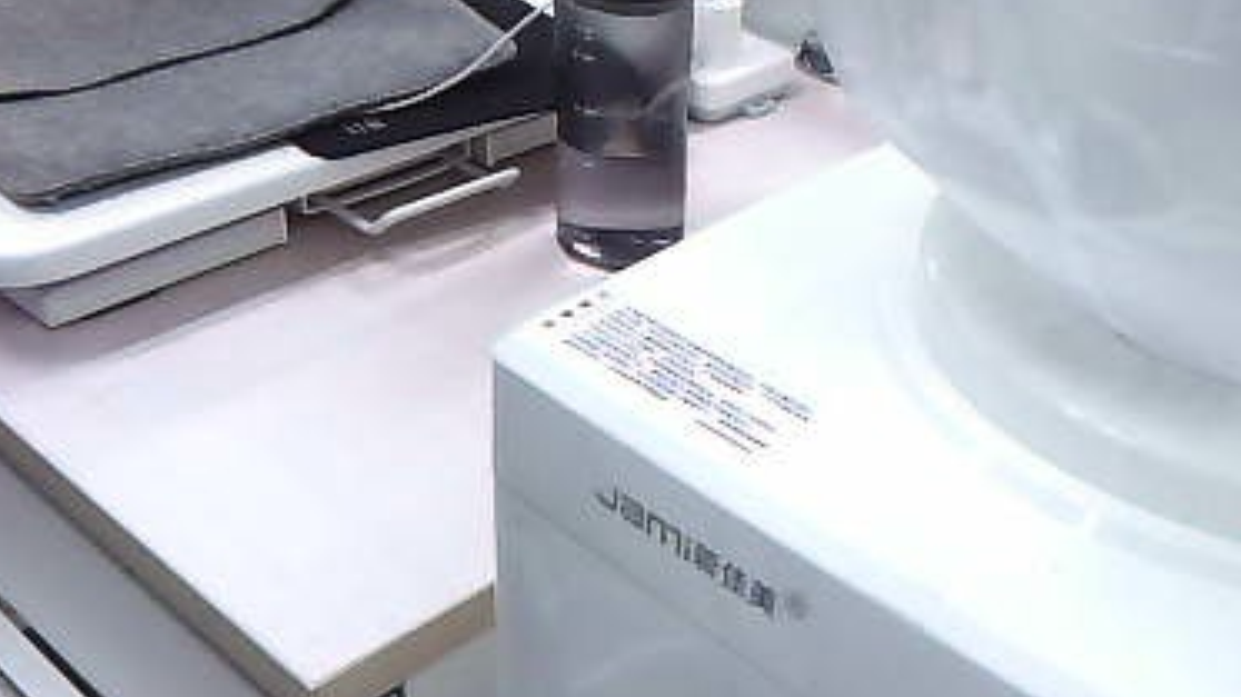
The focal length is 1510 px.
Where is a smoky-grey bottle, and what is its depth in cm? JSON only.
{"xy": [622, 71], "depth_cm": 76.4}
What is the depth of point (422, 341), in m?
0.751
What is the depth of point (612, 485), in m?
0.376
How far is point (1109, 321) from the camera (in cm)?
34.9
